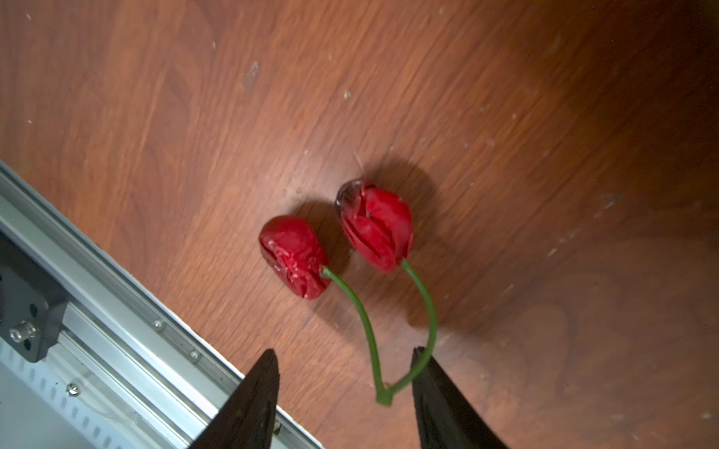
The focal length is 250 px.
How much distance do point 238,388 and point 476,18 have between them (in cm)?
12.3

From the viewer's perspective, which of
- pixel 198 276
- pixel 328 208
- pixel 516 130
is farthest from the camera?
pixel 198 276

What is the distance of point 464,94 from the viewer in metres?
0.078

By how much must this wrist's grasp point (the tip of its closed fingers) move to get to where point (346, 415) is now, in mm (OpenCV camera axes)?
(-3, 40, 31)

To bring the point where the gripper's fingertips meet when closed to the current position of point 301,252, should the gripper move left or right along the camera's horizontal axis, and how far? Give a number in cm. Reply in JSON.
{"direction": "left", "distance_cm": 1.8}

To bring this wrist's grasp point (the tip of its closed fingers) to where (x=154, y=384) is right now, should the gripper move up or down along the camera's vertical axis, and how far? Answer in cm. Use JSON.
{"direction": "down", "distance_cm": 4.6}

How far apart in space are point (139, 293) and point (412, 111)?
0.603ft

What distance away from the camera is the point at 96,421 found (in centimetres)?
18.0

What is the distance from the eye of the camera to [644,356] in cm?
8.7

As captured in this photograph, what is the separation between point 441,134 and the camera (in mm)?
83

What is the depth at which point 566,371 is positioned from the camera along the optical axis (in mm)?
95

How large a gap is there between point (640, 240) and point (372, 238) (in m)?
0.083

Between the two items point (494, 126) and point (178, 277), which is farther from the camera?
point (178, 277)

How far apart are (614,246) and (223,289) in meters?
0.155

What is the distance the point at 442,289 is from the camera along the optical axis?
0.096 m

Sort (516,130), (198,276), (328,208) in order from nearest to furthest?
(516,130)
(328,208)
(198,276)

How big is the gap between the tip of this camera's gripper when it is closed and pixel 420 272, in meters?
0.042

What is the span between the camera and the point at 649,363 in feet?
0.286

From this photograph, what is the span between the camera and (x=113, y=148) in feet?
0.384

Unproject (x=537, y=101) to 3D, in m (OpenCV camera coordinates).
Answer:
(0.056, -0.033, 0.075)

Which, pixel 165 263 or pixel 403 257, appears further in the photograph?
pixel 165 263

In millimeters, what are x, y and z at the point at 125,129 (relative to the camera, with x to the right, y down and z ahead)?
(-101, -39, 113)

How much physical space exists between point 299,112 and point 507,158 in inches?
2.85

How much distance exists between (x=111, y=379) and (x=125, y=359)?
25mm

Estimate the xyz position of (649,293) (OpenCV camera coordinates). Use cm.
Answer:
(9.7, 2.2, 8.1)

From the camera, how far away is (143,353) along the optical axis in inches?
6.09

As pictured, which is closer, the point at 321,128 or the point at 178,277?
the point at 321,128
